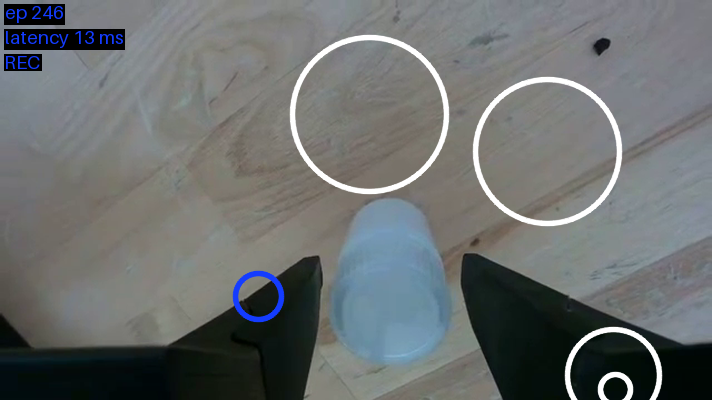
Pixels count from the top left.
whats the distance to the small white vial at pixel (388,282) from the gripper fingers 1.2 cm in a straight line.
